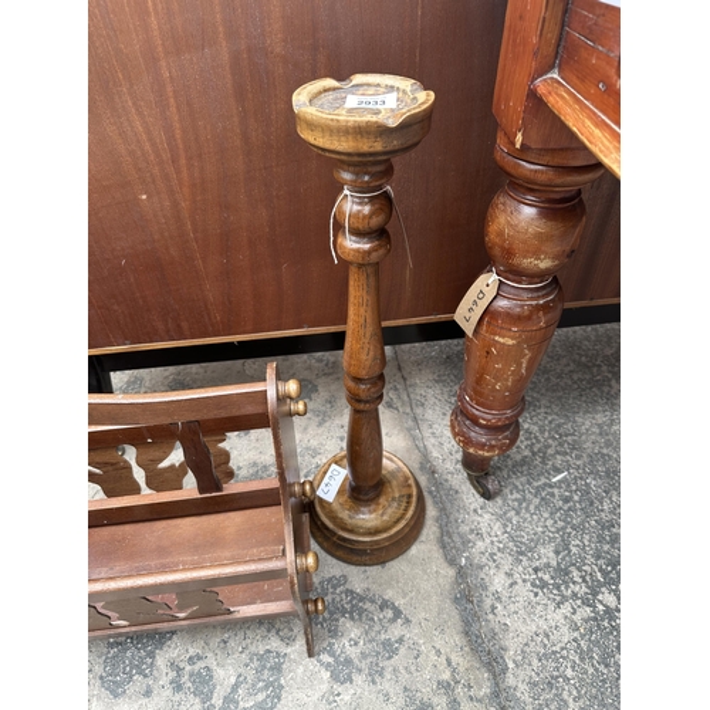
The camera sees the wooden magazine rack seen at 202,523 at a depth of 1093 mm.
The actual length of the wooden ashtray stand seen at 365,240 is close to 552 mm.
Looking through the camera, the white paper tag seen at 476,301 is about 1018 mm away.
The distance from the camera to the wooden ashtray stand seen at 365,240 comes out to 896 mm.
